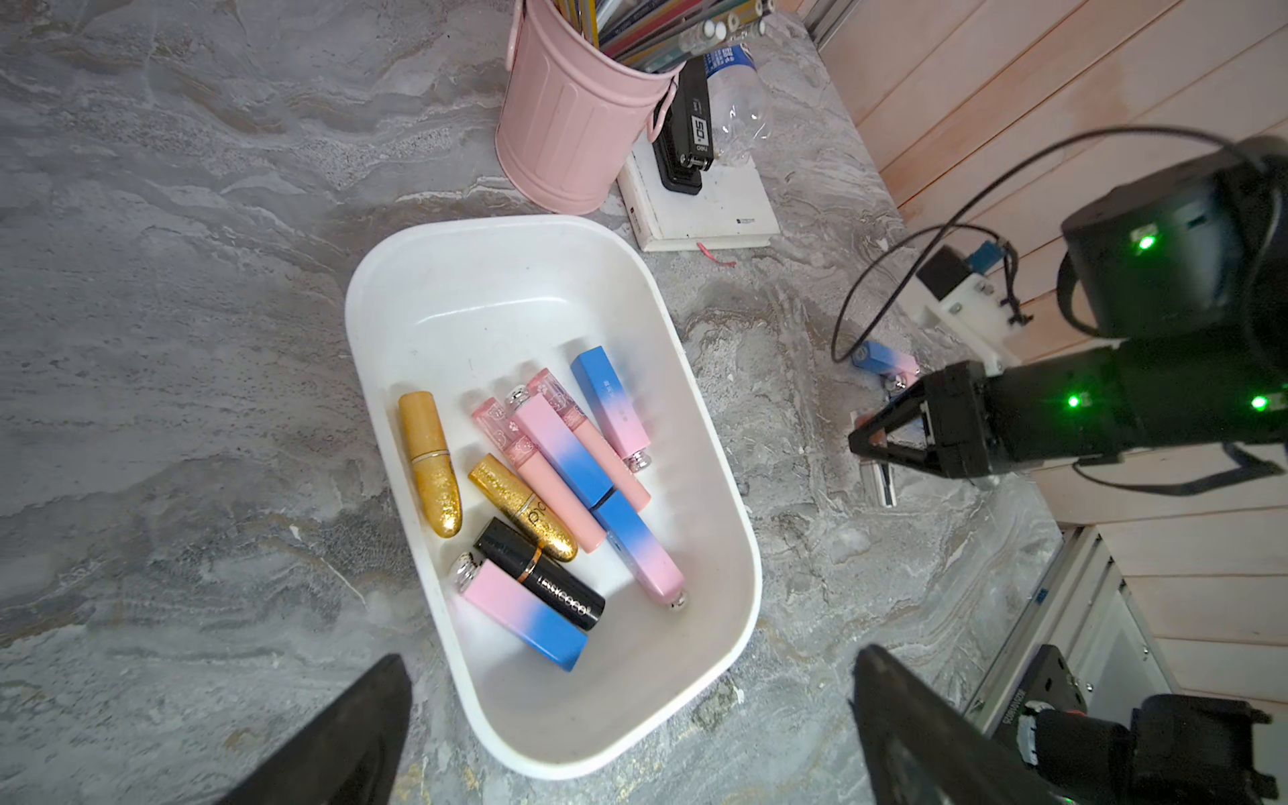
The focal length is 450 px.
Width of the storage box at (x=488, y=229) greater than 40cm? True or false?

False

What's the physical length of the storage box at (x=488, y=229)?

I'd put the storage box at (x=488, y=229) at 245mm.

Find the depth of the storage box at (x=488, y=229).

Looks like 234mm.

